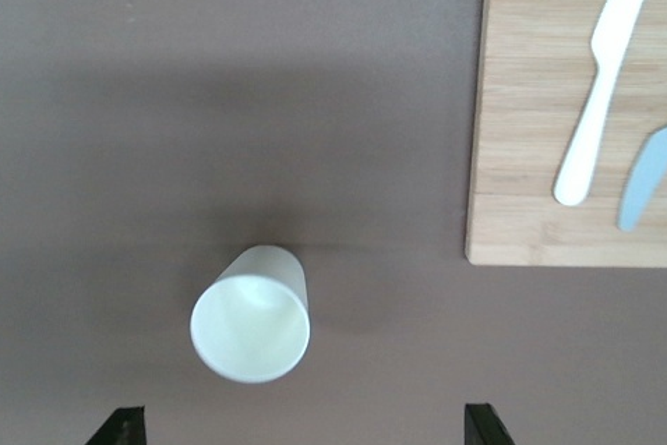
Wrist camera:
lateral correction for the cup	Left.
the cup depth along approach from the jaw tips	210 mm.
